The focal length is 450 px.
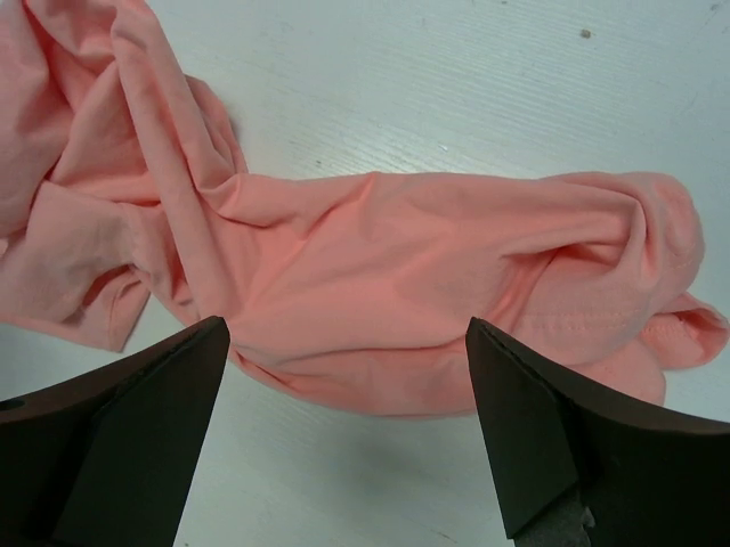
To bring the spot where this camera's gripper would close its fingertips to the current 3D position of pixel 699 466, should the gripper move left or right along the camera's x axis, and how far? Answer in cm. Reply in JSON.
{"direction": "right", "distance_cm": 4.3}

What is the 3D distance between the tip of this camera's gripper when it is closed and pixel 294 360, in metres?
0.119

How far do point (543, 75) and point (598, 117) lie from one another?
4.3 cm

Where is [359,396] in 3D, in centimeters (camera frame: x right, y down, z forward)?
(-0.3, 6.8, 26.4)

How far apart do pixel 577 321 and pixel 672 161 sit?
139mm

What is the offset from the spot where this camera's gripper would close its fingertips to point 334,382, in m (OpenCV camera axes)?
(-0.012, 0.044, 0.117)

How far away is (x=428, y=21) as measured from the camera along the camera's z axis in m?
0.294

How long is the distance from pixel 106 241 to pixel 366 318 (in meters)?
0.161

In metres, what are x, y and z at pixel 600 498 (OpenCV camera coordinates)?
(0.036, 0.033, 0.068)

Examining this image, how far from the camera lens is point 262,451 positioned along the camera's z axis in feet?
0.972

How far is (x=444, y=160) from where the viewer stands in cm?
28.7

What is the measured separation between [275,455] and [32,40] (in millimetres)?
274

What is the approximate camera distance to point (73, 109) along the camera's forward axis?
255 millimetres

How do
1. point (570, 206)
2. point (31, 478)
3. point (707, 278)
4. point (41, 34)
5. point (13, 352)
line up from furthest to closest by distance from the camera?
point (13, 352), point (707, 278), point (41, 34), point (570, 206), point (31, 478)

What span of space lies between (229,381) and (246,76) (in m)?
0.212

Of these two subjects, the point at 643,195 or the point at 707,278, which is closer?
the point at 643,195

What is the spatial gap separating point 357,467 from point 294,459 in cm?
4.2

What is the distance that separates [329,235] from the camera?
11.25 inches

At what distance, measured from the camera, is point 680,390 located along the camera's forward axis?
257 mm

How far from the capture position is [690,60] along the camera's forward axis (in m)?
0.266

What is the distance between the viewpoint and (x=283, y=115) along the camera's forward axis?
0.307m

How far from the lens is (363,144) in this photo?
29.6cm

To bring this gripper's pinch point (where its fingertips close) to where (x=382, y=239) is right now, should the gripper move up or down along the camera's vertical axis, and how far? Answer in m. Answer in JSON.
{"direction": "up", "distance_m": 0.041}

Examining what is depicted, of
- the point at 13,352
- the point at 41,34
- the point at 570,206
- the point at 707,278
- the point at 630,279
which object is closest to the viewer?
the point at 630,279

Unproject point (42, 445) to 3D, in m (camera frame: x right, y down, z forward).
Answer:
(-0.047, 0.024, 0.065)

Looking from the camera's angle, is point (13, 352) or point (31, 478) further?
point (13, 352)

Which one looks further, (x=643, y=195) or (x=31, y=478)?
(x=643, y=195)
